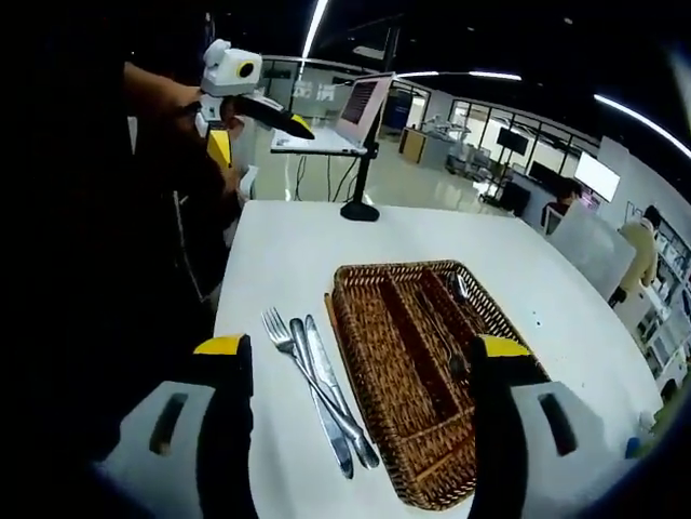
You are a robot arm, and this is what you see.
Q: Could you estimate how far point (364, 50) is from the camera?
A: Around 4.23 m.
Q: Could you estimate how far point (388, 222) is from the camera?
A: Around 0.61 m.
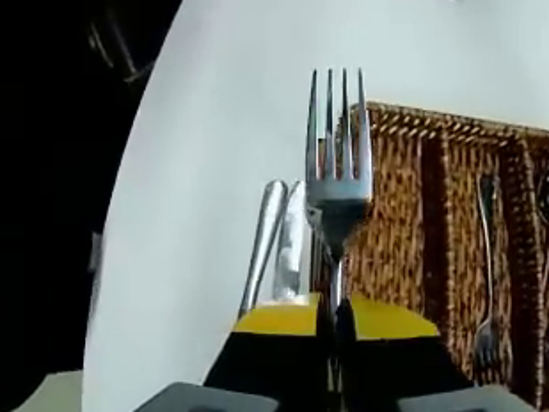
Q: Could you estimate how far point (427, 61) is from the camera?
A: Around 0.36 m.
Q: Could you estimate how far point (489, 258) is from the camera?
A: Around 0.29 m.
